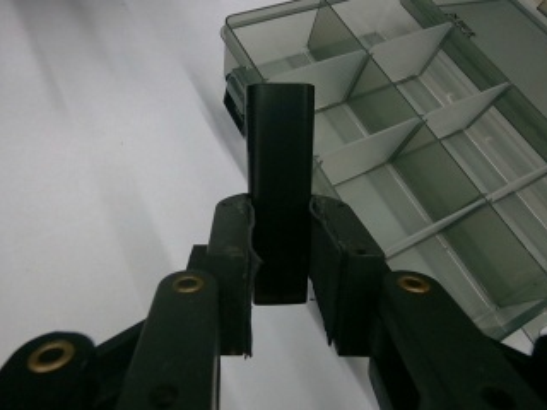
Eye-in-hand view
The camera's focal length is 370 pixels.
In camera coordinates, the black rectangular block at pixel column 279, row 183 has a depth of 9 cm.
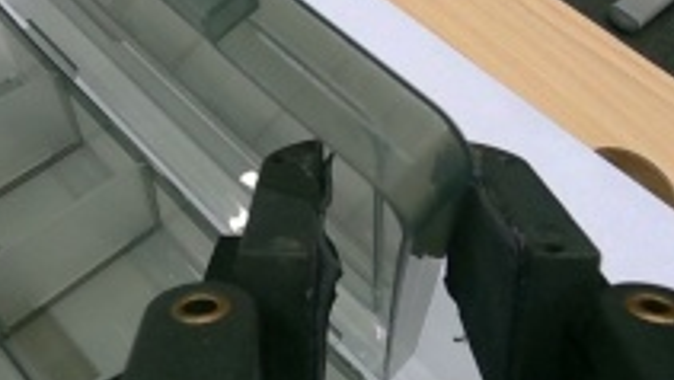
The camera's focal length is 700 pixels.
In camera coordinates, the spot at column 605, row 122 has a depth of 34 cm.
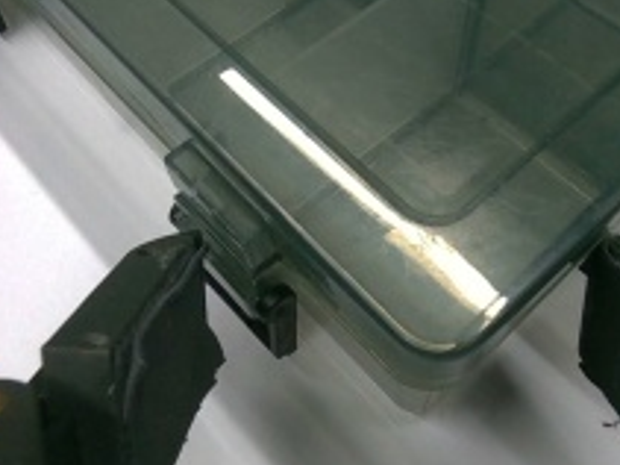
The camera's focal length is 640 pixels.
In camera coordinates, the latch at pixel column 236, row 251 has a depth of 9 cm.
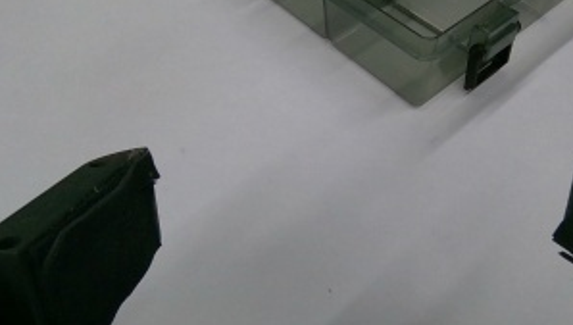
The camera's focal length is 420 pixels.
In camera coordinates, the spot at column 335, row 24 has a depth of 20 cm.
